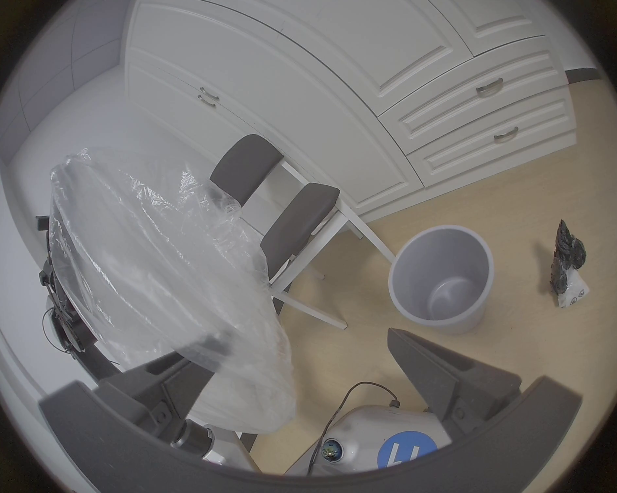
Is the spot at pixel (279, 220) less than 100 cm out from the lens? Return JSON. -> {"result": true}
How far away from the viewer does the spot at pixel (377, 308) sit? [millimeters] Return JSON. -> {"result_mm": 611}
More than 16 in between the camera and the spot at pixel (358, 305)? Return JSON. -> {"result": true}
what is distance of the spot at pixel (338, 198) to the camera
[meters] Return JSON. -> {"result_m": 0.43}
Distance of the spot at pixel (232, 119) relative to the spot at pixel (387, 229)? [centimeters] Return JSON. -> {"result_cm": 91}
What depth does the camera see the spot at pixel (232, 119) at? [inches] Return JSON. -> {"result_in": 25}
